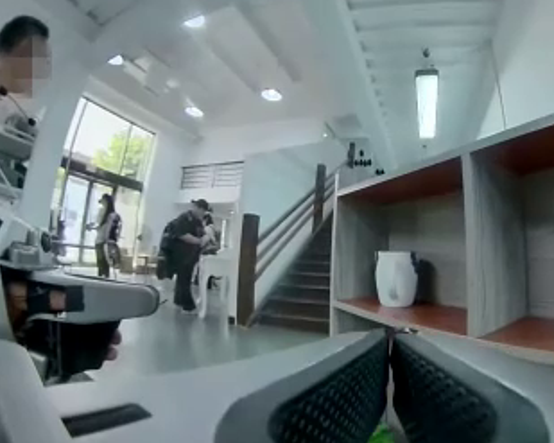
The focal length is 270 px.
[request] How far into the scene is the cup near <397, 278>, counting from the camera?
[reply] 40.7 cm
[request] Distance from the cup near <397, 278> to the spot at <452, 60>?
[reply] 249.4 cm
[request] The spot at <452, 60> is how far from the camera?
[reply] 181.9 cm
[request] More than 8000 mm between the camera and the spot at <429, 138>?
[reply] no
